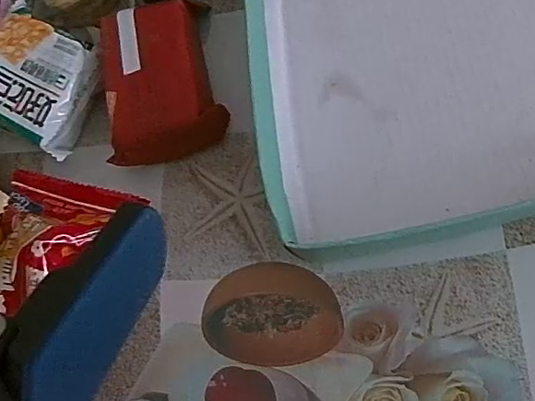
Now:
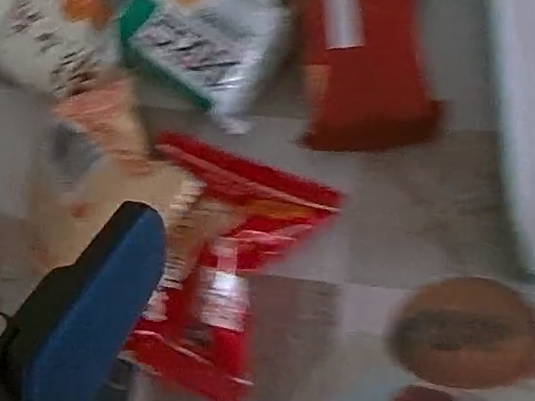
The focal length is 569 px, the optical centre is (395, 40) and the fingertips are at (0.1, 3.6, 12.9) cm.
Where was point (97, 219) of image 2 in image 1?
out of view
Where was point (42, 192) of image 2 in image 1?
out of view
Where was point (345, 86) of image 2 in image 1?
[130, 107]
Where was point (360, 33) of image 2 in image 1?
[139, 59]
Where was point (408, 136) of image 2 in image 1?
[199, 143]
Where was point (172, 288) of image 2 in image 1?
[7, 290]
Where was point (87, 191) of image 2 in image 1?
out of view
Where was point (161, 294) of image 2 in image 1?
[1, 297]
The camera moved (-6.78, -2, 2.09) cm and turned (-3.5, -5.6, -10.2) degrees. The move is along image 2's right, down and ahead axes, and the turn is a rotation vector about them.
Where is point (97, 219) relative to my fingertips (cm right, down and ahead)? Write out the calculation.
Same point in image 1: out of view, so can't triangulate
Estimated depth ≈ 14.1 cm
Right of the camera ≈ -8.5 cm
Down from the camera ≈ 5.1 cm
Offset = (right, down, depth) - fingertips = (-8.5, 5.1, 14.1) - (0.1, 3.6, 12.9) = (-8.6, 1.5, 1.2) cm
Between the fingers? no
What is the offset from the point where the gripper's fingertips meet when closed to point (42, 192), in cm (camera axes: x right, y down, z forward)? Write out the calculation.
Same point in image 1: out of view, so can't triangulate
Estimated depth ≈ 15.1 cm
Right of the camera ≈ -11.2 cm
Down from the camera ≈ 4.8 cm
Offset = (right, down, depth) - fingertips = (-11.2, 4.8, 15.1) - (0.1, 3.6, 12.9) = (-11.3, 1.2, 2.2) cm
Between the fingers? no
